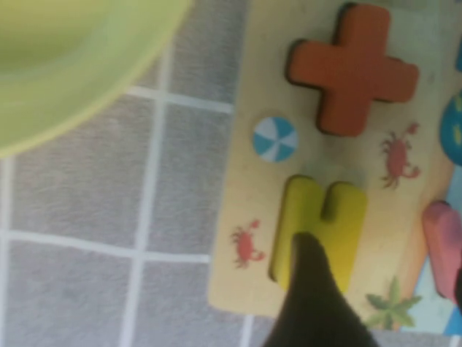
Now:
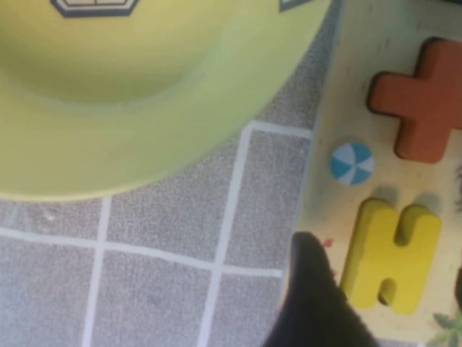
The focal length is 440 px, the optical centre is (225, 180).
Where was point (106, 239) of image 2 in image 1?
[11, 228]
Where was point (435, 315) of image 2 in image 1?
[367, 296]
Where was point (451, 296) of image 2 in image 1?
[383, 275]
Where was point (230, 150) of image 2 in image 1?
[145, 127]
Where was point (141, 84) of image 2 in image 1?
[38, 53]
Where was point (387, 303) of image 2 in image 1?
hidden
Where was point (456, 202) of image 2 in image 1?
[382, 178]
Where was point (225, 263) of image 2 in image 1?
[146, 250]
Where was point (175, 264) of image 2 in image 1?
[91, 253]
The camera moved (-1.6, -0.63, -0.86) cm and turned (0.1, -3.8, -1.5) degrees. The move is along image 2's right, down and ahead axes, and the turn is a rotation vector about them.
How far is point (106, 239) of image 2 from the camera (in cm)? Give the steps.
Match in image 1: (11, 228)
Lens distortion: small
Without the rotation = (11, 228) rotated by (-0.1, 3.8, 1.5) degrees = (45, 222)
Disparity in x = 45 - 106 = -61 px
Pixels from centre = 45 - 225 = -180 px
Depth = (focal length * move right - pixels from centre * move ahead) / disparity = (440 * (-1.6) - (-180) * (-0.86)) / (-61) = (-704 - 154.8) / (-61) = -858.8 / (-61) = 14.1 cm
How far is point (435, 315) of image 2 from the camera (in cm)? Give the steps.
Match in image 1: (367, 296)
Lens distortion: small
Without the rotation = (367, 296) rotated by (-0.1, 3.8, 1.5) degrees = (397, 304)
Disparity in x = 397 - 435 = -38 px
Pixels from centre = 397 - 225 = 172 px
Depth = (focal length * move right - pixels from centre * move ahead) / disparity = (440 * (-1.6) - 172 * (-0.86)) / (-38) = (-704 - (-147.92)) / (-38) = -556.08 / (-38) = 14.6 cm
